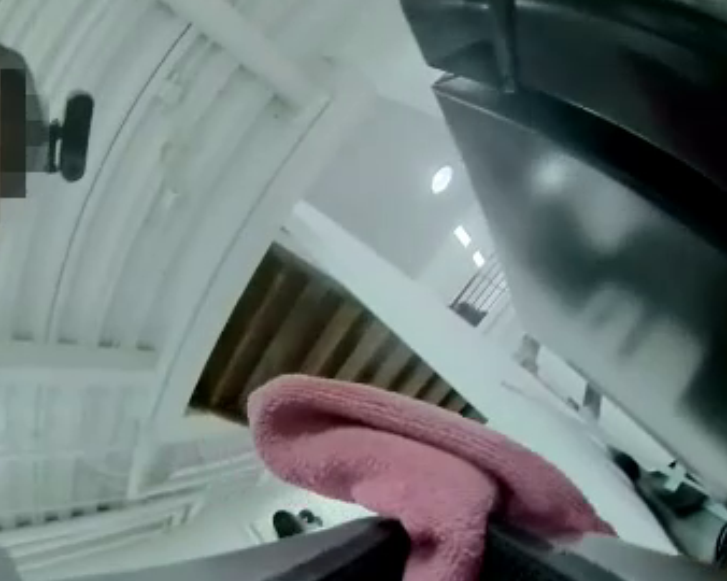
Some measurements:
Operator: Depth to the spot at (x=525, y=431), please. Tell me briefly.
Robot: The camera sees the spot at (x=525, y=431) at a depth of 0.966 m.
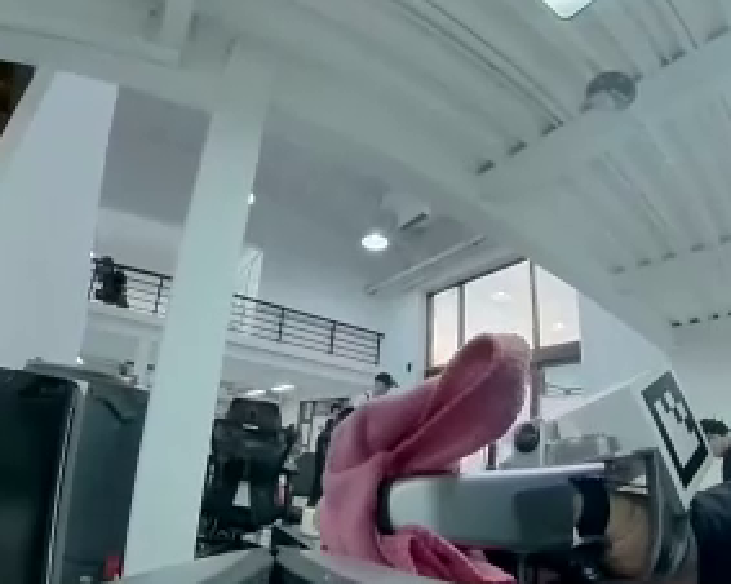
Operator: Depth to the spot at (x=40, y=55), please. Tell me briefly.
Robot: The camera sees the spot at (x=40, y=55) at a depth of 1.324 m.
